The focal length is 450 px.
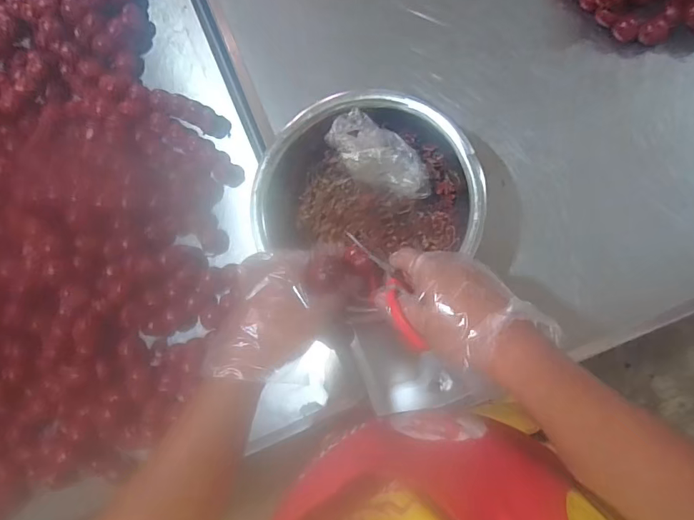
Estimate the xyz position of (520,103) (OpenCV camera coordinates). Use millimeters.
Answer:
(261, -234, 648)

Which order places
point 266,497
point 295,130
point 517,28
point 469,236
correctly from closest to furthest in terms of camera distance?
point 266,497 < point 469,236 < point 295,130 < point 517,28

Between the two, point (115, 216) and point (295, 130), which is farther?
point (115, 216)

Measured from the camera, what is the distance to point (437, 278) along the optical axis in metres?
0.41

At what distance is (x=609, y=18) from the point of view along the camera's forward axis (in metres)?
0.59

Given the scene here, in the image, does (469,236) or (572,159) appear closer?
(469,236)

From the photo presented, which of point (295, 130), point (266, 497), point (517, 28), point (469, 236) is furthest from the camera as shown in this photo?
point (517, 28)

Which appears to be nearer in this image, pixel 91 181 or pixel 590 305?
pixel 590 305

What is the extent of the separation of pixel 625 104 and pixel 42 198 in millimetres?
830

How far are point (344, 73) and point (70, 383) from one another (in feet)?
1.99

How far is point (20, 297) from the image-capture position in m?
0.65

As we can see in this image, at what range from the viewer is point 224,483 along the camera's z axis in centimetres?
43.2

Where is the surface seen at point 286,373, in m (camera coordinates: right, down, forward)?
(-0.083, 0.160, 0.646)

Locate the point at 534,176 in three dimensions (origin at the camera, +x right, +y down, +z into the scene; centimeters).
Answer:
(26.6, -11.9, 61.2)

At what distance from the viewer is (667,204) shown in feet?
1.89

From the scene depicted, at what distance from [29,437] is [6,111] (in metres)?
0.50

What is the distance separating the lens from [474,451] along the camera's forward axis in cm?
35.0

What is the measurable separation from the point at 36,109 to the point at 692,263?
1000 millimetres

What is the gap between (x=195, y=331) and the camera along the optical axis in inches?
26.87

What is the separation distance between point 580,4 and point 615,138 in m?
0.21

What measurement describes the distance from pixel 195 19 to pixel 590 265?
2.370 ft

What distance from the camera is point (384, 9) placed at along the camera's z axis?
71.4 cm

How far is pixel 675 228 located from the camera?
57.1 centimetres
